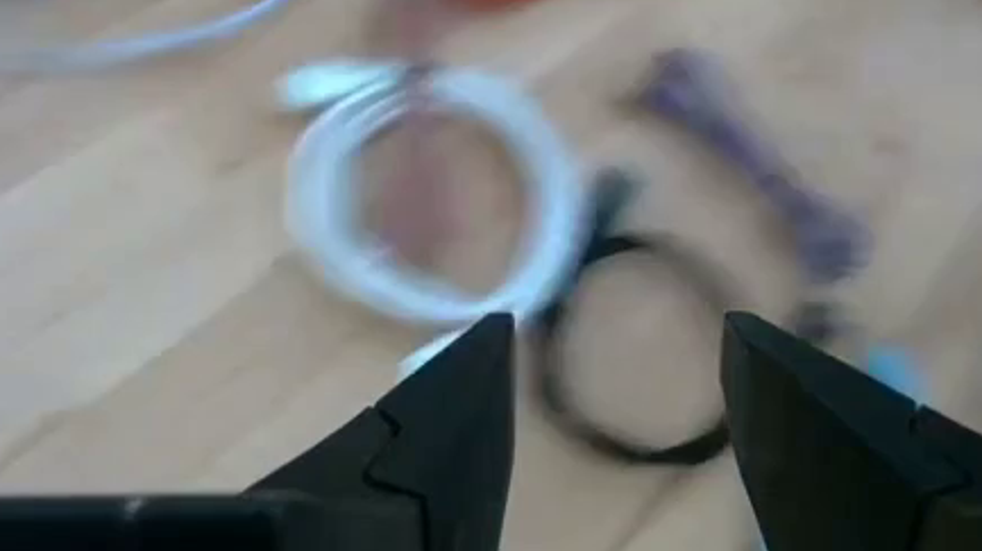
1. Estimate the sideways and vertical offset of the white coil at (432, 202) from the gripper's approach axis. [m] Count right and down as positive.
[-0.067, 0.062]
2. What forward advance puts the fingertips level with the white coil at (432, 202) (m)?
0.237
